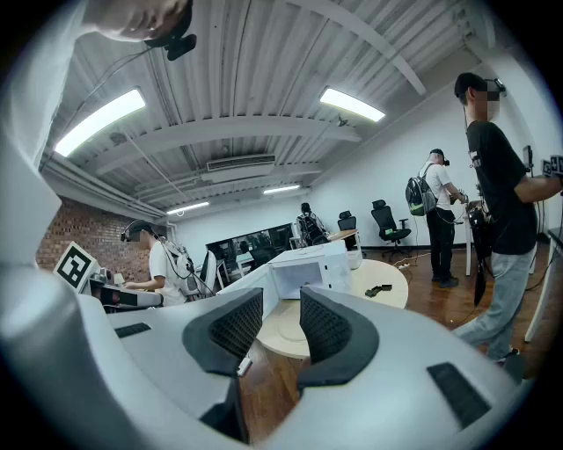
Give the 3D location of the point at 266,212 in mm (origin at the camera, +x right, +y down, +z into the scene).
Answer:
(-466, -381, 4691)

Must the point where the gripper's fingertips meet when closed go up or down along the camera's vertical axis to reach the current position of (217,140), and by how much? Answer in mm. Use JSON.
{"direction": "up", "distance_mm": 1571}

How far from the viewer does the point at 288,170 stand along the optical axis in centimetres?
380.0

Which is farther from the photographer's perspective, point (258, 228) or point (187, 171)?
point (258, 228)

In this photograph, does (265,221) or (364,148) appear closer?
(364,148)

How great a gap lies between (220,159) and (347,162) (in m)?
3.124

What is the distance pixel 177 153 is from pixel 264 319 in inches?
114.53

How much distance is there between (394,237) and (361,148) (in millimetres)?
2178

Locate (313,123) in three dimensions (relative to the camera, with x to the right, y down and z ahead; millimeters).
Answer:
(626, -1861, 2105)

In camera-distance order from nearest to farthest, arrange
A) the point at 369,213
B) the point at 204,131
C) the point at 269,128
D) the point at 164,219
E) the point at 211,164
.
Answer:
the point at 204,131
the point at 269,128
the point at 211,164
the point at 369,213
the point at 164,219

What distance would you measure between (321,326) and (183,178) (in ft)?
11.055

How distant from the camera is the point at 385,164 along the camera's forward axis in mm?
2254

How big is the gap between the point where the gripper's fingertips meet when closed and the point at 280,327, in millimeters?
592

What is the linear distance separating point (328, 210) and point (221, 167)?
3501mm

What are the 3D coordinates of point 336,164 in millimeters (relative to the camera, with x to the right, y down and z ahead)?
(1649, -1704, 3536)

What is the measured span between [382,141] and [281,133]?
7.048 ft

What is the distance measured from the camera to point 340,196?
3.721 metres

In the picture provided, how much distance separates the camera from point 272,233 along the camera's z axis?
15.315 feet

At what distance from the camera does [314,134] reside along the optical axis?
85.59 inches

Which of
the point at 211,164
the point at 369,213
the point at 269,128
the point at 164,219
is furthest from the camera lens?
the point at 164,219

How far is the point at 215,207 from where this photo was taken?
13.598 feet

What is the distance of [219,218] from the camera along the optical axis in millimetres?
4307

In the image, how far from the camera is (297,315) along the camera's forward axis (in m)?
0.572

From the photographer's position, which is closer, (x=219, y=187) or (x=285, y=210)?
(x=219, y=187)

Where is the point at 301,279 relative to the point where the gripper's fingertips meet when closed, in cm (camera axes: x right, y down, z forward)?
(15.7, 35.0, 78.3)

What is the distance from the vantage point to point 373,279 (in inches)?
25.62

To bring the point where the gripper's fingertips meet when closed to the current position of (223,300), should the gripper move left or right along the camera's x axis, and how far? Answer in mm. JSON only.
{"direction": "left", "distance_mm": 31}
